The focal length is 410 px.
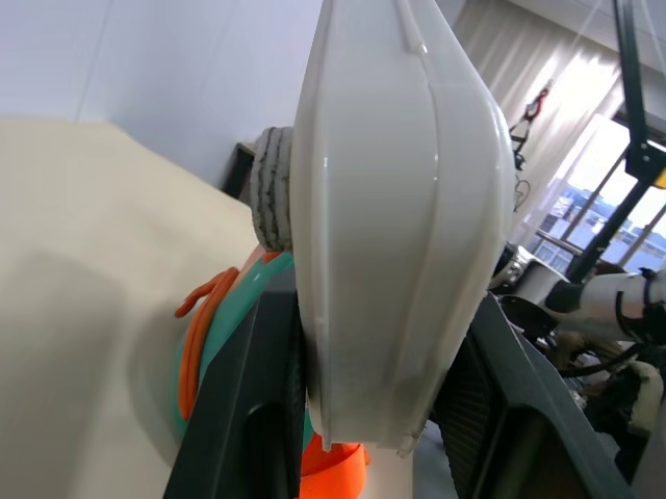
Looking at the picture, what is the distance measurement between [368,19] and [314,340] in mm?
51

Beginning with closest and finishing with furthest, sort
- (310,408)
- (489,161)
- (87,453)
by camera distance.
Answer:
(489,161)
(310,408)
(87,453)

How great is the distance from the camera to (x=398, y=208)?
53 mm

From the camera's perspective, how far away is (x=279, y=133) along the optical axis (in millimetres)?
70

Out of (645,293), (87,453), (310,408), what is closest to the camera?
(310,408)

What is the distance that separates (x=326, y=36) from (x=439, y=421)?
2.68 inches

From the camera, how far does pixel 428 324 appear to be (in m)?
0.059

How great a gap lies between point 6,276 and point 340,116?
1.154 ft

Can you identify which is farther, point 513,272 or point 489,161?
point 513,272

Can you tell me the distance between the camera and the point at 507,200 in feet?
0.175

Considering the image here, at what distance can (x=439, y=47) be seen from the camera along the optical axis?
0.202ft

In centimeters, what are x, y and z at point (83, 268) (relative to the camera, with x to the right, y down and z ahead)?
(-21.6, 1.5, 35.2)

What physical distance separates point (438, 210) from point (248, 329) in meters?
0.035

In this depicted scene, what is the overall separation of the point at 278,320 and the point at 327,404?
0.018 meters

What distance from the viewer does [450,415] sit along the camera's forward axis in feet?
0.224

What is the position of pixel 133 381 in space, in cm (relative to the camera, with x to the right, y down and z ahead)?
(-13.7, 9.0, 28.0)

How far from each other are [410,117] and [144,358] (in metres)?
0.305

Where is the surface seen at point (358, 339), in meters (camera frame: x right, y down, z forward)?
(0.004, 0.013, 0.060)

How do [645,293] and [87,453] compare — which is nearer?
[87,453]

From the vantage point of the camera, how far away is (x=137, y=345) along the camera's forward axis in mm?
309

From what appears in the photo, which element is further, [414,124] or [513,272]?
[513,272]

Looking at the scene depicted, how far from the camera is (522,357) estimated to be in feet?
0.197

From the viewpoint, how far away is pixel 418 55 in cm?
6.0
